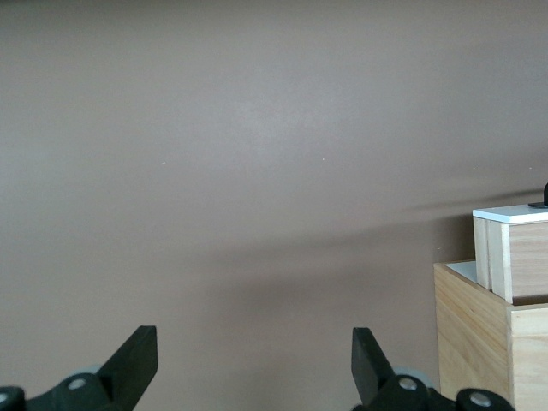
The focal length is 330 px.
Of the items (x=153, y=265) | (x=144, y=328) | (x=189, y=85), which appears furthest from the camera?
(x=153, y=265)

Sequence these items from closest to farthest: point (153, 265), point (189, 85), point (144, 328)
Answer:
point (144, 328)
point (189, 85)
point (153, 265)

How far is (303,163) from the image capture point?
56.7 cm

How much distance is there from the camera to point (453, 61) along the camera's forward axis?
0.538 meters

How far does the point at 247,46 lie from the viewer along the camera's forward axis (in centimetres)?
54.3

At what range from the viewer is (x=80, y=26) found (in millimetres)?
545

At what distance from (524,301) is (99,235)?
2.140ft

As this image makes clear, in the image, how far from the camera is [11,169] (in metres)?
0.580

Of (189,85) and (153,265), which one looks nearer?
(189,85)

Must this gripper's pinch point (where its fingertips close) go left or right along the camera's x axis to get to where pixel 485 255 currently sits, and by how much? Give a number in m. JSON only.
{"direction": "right", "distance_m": 0.295}

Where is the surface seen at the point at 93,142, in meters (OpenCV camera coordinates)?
(-0.316, -0.115, 0.570)

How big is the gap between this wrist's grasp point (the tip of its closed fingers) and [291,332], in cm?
47.5

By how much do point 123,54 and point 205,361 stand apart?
56.2cm

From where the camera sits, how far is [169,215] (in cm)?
58.5

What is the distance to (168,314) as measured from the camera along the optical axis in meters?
0.610

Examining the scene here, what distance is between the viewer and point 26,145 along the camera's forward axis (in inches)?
22.57

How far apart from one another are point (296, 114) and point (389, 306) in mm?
377

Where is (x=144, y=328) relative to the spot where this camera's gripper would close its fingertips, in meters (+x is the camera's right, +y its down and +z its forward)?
(-0.048, -0.009, -0.018)

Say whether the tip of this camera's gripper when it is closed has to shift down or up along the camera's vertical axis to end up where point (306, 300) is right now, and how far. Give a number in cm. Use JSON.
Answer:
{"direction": "down", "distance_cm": 10.3}

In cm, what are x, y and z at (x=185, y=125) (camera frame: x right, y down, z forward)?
(-15.5, -14.2, 56.2)

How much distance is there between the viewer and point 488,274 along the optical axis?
0.446 metres

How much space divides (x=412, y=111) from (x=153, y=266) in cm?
52.4

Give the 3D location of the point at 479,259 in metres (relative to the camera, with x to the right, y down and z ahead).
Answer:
(0.287, 0.072, 0.465)

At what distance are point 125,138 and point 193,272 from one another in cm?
26.3

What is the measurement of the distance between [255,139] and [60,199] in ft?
1.196

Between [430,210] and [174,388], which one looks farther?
[174,388]
